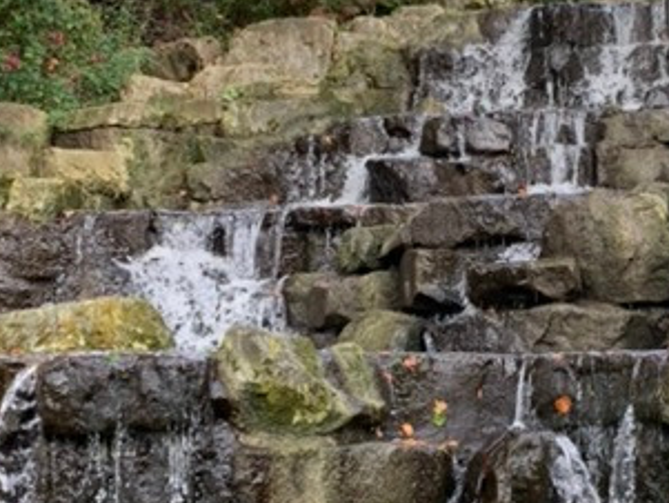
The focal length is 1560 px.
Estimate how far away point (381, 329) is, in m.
7.523
